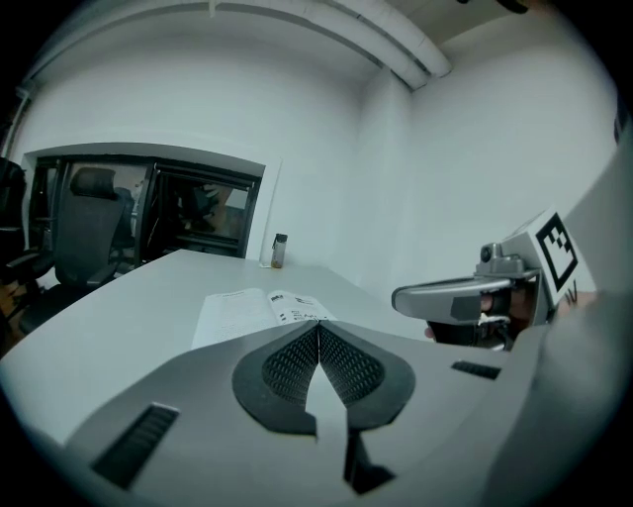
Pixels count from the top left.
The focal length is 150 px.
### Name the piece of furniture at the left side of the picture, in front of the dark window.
A black office chair

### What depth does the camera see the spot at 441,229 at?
651 millimeters

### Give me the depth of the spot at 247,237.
923 millimeters

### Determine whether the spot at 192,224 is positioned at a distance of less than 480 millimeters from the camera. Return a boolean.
false

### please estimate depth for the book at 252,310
330 millimeters

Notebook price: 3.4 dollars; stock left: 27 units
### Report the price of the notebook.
3.4 dollars

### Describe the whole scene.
A wide fisheye view shows a pale table in a white-walled room, with an open book and a small bottle on it. A gripper with dark textured fingers is in the foreground, and another device with a black-and-white square marker is on the right. Behind the table on the left are a dark office chair and a dark-framed window, and pipes run along the ceiling.

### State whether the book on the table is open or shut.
Open

